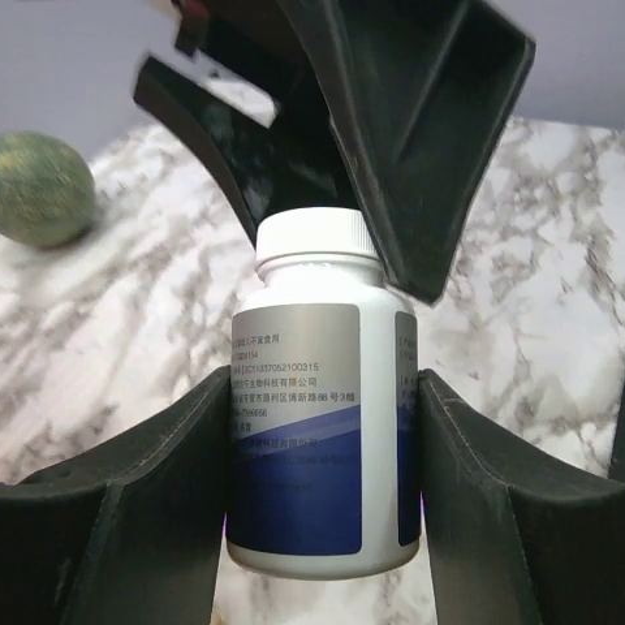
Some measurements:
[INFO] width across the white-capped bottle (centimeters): 4.4
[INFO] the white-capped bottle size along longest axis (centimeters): 8.5
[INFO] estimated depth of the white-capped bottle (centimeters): 11.4
